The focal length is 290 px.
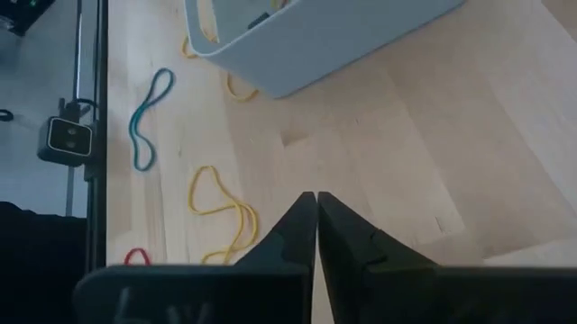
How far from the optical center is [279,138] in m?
0.241

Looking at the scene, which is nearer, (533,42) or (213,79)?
(533,42)

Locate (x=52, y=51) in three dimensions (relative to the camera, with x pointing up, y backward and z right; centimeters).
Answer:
(95.7, -253.5, -204.7)

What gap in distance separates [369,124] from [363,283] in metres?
0.160

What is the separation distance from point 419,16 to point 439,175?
0.355 feet

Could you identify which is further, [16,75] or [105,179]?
[16,75]

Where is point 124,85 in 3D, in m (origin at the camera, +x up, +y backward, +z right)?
(0.098, -0.380, -0.212)

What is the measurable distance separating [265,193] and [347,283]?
0.164 meters

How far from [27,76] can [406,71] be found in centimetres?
354.1

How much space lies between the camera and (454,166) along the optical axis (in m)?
0.175

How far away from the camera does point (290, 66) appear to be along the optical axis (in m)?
0.209

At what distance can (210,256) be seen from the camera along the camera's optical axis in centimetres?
24.3

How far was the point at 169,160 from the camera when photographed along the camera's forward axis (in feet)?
0.983

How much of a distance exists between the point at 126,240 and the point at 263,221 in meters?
0.165

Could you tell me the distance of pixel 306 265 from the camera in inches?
2.34

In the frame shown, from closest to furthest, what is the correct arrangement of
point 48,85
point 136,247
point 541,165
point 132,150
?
point 541,165, point 136,247, point 132,150, point 48,85

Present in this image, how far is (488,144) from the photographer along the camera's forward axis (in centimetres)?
16.9

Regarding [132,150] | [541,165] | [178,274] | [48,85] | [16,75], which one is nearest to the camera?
[178,274]

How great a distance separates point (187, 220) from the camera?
0.872 ft

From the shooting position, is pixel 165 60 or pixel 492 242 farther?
pixel 165 60

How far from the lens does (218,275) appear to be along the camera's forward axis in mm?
34

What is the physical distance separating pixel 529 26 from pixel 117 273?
237 millimetres

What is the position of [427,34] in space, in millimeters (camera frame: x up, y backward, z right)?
(89, -204, 99)
